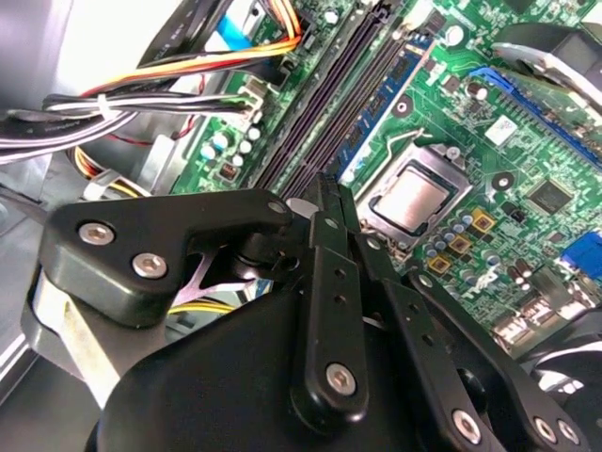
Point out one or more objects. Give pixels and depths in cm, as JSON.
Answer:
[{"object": "CPU", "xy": [414, 198], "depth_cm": 21.1}]

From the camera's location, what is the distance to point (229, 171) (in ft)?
0.679

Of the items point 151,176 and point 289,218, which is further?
point 151,176

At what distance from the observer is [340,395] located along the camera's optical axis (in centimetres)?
6.2

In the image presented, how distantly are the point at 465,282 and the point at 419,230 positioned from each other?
52 millimetres

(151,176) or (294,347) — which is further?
(151,176)

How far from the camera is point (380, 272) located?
0.116 m

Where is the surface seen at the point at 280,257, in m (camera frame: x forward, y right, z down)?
(0.111, -0.006, 0.010)

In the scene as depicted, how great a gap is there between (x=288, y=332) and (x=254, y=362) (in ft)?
0.040

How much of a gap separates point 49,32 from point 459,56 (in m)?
0.211

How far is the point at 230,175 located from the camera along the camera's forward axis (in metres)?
0.209

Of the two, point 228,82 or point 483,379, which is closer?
point 483,379

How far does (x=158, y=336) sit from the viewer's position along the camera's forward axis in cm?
7.5

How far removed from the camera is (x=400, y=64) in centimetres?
17.5

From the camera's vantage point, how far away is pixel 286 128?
0.186m

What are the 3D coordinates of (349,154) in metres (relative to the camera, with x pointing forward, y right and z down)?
(0.192, 0.026, -0.035)

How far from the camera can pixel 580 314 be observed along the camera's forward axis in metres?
0.194

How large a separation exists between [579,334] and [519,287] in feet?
0.187
